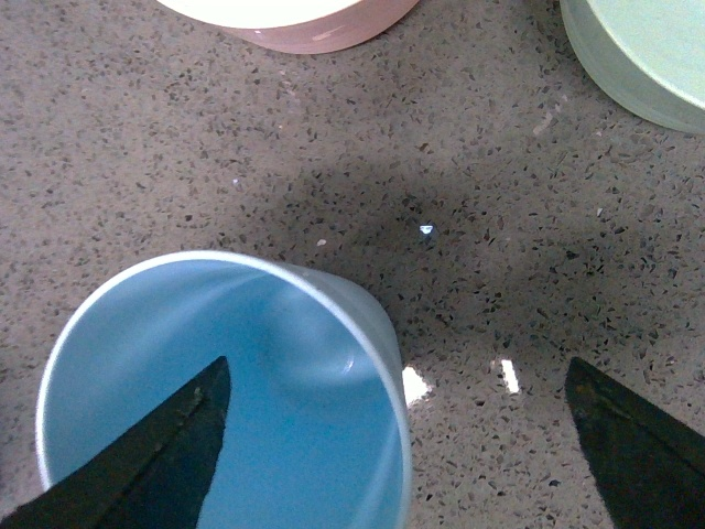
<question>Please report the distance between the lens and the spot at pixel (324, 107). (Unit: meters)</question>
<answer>Its depth is about 0.156 m.</answer>
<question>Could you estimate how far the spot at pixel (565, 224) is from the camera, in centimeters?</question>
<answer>Depth: 14.4 cm.</answer>
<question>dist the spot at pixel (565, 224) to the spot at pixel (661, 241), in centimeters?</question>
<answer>About 3.0 cm, straight-line.</answer>
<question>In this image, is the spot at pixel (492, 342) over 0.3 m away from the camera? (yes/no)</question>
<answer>No</answer>
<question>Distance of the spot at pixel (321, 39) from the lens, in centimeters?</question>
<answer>The depth is 13.2 cm.</answer>
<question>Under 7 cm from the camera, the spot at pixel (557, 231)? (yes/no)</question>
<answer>No</answer>
